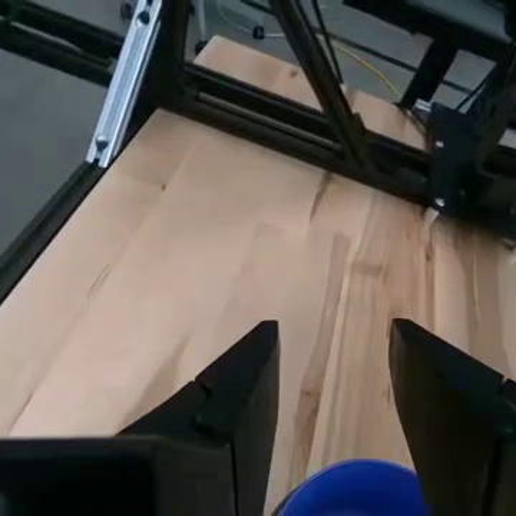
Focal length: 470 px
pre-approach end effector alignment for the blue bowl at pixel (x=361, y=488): Right 26 millimeters, then down 146 millimeters.
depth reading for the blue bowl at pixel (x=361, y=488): 247 millimeters.
